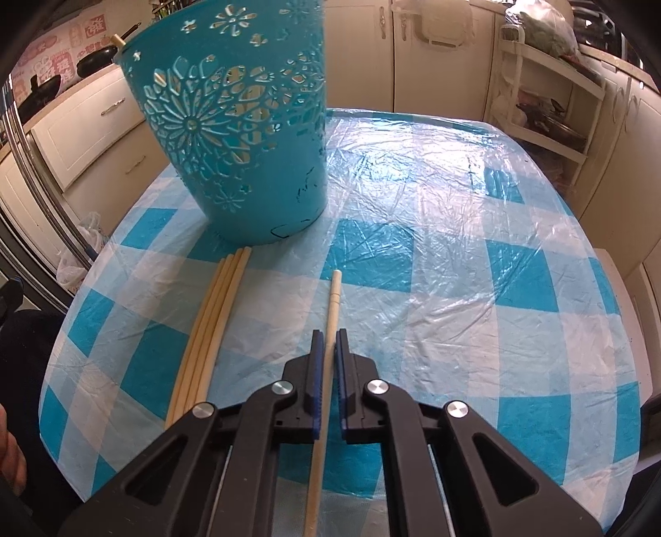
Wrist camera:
1. distance from camera to the spot at pixel (490, 284)? (in m)
around 0.138m
2. How far from the spot at pixel (453, 242) is the single chopstick at (334, 306)? (in m)
around 0.095m
3. Tell me the distance between the camera and the teal cut-out basket at (240, 136). (in m)
around 0.105m
4. Do you think the spot at pixel (307, 226) or the single chopstick at (334, 306) is closer to the camera?
the single chopstick at (334, 306)
5. what is distance between the teal cut-out basket at (240, 136) and the spot at pixel (307, 226)
(in m)
around 0.087m
6. Would you say the spot at pixel (453, 242) is behind the spot at pixel (443, 195), depth-wise, from the camera's view? Write 1 for yes and 0 for no.
0
7. Less than 0.06m from the camera: is that where the spot at pixel (267, 335) is? Write 1 for yes and 0 for no.
0
8. What's the depth of the spot at pixel (218, 279) in this frame? (in m)
around 0.158m
